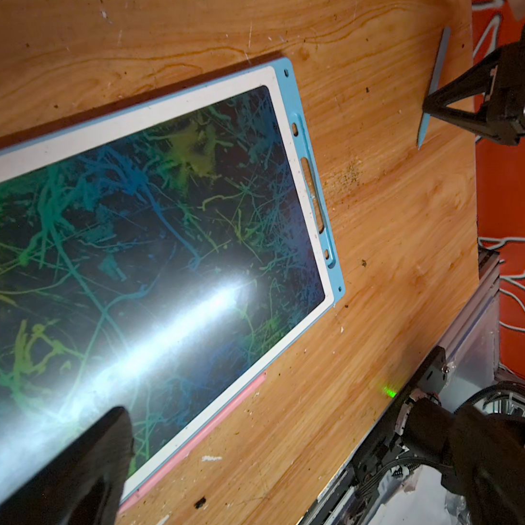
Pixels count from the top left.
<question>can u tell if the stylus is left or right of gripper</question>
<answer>Right</answer>
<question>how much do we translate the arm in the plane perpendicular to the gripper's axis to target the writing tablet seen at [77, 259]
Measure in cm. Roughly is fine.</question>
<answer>Left 11 cm and up 1 cm</answer>
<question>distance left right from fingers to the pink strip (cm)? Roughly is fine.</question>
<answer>Left 5 cm</answer>
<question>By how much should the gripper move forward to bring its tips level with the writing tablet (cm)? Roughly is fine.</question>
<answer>8 cm</answer>
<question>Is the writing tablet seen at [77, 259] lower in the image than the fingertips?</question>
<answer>No</answer>
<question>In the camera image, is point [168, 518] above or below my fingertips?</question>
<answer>Below</answer>
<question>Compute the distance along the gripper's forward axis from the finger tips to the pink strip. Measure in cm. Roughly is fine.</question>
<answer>9 cm</answer>
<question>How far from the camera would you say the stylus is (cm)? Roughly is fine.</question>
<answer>34 cm</answer>
